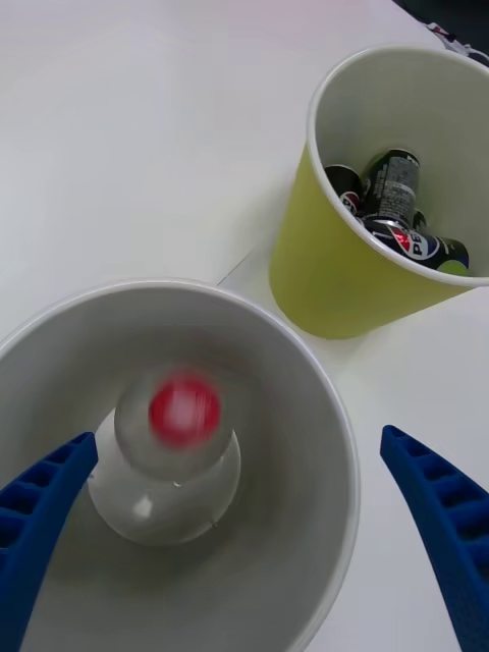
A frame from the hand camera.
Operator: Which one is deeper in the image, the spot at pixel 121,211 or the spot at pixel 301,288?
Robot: The spot at pixel 121,211.
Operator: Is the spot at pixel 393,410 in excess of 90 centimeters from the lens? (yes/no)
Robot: No.
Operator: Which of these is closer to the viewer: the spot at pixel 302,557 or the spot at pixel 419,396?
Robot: The spot at pixel 302,557.
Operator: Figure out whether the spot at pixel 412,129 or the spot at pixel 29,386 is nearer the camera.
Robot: The spot at pixel 29,386.
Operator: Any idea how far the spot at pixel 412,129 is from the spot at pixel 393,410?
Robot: Roughly 29.6 centimeters.
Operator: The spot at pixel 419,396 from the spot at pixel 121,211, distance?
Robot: Roughly 41.6 centimeters.
